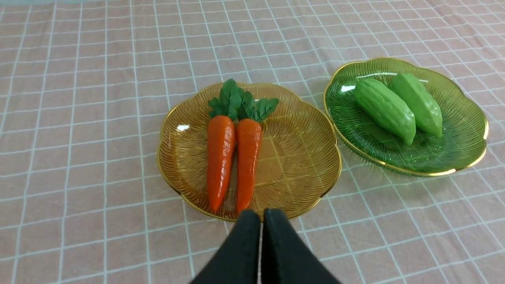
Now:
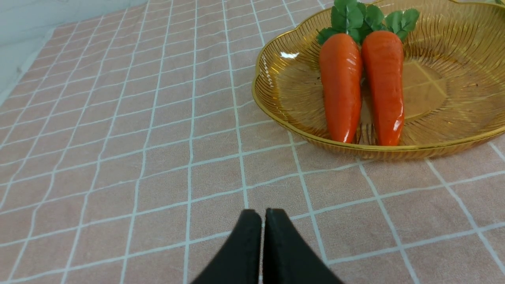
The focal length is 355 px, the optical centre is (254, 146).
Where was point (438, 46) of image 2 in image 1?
[287, 126]
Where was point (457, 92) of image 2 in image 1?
[289, 169]
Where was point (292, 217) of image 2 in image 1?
[177, 256]
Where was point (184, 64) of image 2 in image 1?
[96, 99]
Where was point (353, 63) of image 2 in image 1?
[229, 145]
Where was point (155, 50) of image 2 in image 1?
[66, 75]
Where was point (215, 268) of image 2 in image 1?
on the gripper
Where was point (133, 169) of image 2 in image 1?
[57, 207]
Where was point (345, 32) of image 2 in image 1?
[227, 113]
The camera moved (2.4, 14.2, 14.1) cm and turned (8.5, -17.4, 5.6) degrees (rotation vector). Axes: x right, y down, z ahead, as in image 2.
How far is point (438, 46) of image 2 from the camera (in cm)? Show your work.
In image 1: (287, 126)
Lens distortion: small
Corrected for the turn = (287, 126) rotated by (-8.5, 17.4, -5.6) degrees = (403, 171)
Disparity in y = 171 - 46 = 125 px
Pixels from centre = 171 - 146 = 25 px
Depth = (focal length · move down - pixels from centre · move ahead) / disparity = (355 · 14.2 - 25 · 14.1) / 125 = (5041 - 352.5) / 125 = 4688.5 / 125 = 37.5 cm
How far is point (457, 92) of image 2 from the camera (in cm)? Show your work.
In image 1: (289, 169)
Lens distortion: small
Corrected for the turn = (289, 169) rotated by (-8.5, 17.4, -5.6) degrees = (412, 218)
Disparity in y = 218 - 92 = 126 px
Pixels from centre = 218 - 146 = 72 px
Depth = (focal length · move down - pixels from centre · move ahead) / disparity = (355 · 14.2 - 72 · 14.1) / 126 = (5041 - 1015.2) / 126 = 4025.8 / 126 = 32.0 cm
